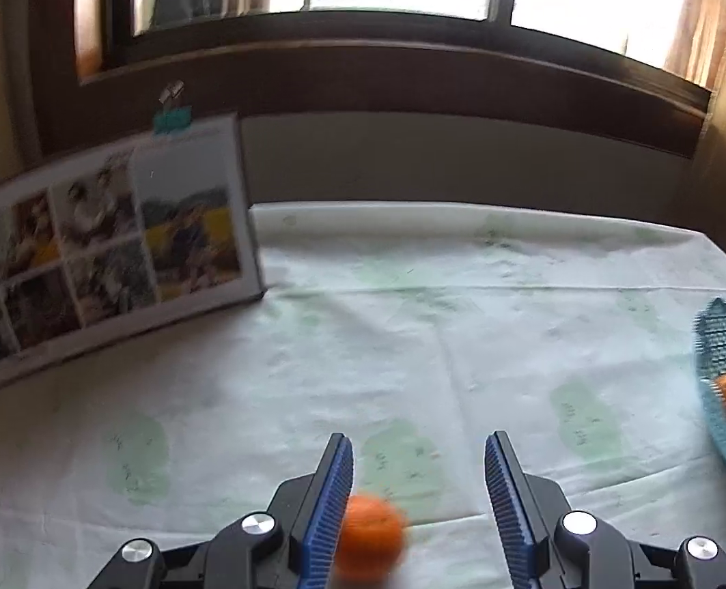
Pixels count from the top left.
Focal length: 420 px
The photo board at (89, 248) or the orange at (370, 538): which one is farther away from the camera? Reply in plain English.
Probably the photo board.

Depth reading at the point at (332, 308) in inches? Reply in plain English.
Approximately 12.4in.

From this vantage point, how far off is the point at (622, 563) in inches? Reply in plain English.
About 2.0in from the camera.

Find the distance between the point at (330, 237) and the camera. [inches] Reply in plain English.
15.3in, roughly.

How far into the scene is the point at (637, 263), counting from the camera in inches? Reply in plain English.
The camera is 15.3in from the point at (637, 263).

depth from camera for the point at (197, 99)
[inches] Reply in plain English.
Roughly 23.1in.

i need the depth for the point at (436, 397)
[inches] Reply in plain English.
Around 9.8in.

